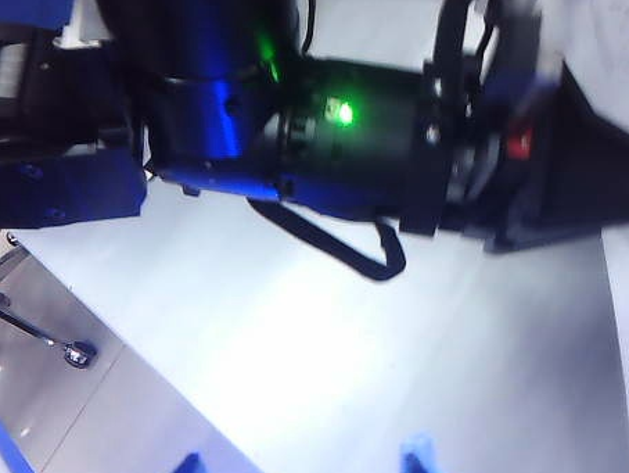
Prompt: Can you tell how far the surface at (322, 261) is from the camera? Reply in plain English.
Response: The depth is 0.380m.

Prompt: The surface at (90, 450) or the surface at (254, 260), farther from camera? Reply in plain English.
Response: The surface at (90, 450) is the more distant one.

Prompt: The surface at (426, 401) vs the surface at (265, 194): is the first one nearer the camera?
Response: No.

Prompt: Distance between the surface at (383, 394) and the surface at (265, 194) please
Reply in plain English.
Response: Somewhere around 0.145m.

